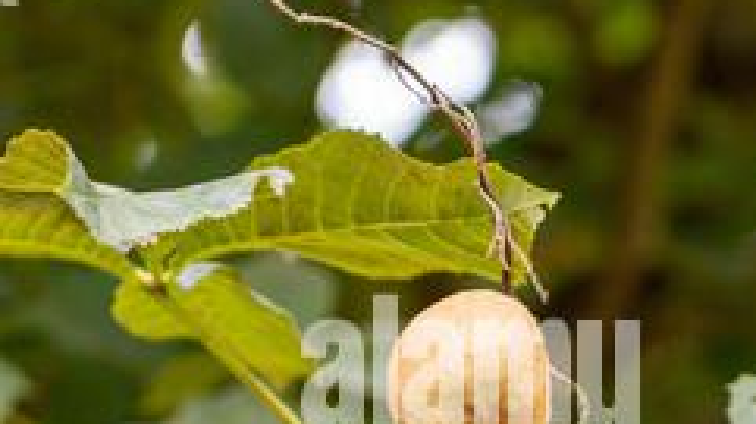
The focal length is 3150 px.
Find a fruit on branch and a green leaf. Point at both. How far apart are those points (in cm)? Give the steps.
Fruit on branch: at (472, 381), depth ≈ 64.1 cm
Green leaf: at (365, 212), depth ≈ 69.3 cm
Offset in the image plane ≈ 4.5 cm
Depth offset = 69.3 - 64.1 = 5.2 cm
Distance = √(offset in the image plane² + depth offset²) = √(4.5² + 5.2²) = 6.9 cm
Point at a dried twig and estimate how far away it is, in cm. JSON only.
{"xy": [453, 120], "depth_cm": 66.1}
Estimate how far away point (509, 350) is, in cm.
64.0
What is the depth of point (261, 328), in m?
0.78
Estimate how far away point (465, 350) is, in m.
0.64
